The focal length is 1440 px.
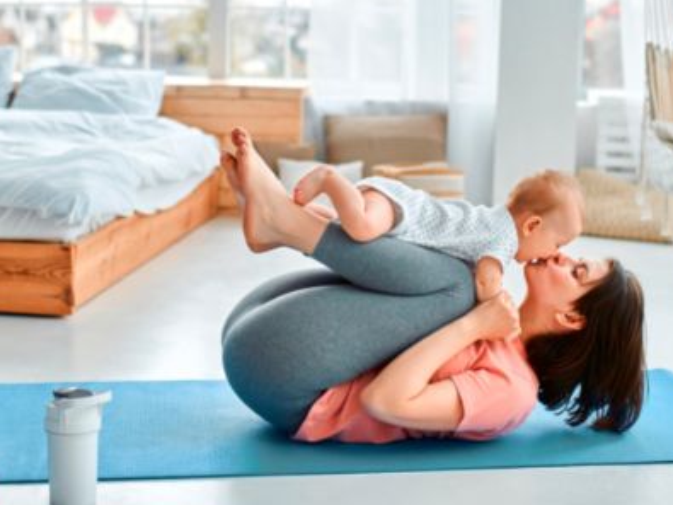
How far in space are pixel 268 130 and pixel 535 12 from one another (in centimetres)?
182

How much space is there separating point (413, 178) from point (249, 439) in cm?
357

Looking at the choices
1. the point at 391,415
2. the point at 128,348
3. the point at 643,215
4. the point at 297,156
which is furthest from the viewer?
the point at 297,156

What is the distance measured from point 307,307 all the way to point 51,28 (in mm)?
4986

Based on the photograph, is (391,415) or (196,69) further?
(196,69)

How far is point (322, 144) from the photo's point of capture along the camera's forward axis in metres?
7.51

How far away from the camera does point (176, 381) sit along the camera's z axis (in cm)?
375

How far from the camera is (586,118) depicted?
742cm

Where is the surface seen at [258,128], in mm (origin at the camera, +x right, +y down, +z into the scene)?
(-388, -612, 7134)

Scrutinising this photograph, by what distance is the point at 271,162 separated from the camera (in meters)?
7.05

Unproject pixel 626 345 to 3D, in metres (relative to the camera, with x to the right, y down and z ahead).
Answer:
(0.64, 0.20, 3.17)

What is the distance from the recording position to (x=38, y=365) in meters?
3.90

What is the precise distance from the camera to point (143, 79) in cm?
696

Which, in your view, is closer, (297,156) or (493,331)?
(493,331)

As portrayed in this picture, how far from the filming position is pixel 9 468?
9.79ft

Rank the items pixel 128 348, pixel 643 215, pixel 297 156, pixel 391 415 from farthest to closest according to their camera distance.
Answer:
pixel 297 156, pixel 643 215, pixel 128 348, pixel 391 415

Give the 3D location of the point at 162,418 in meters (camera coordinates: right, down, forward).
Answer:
(-0.41, 0.39, 3.38)

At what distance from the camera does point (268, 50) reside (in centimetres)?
764

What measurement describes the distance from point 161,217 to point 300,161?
140cm

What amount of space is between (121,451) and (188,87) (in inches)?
163

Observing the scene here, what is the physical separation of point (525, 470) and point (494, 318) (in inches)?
13.0

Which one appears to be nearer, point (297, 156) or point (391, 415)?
point (391, 415)

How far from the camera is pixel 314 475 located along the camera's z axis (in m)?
3.01
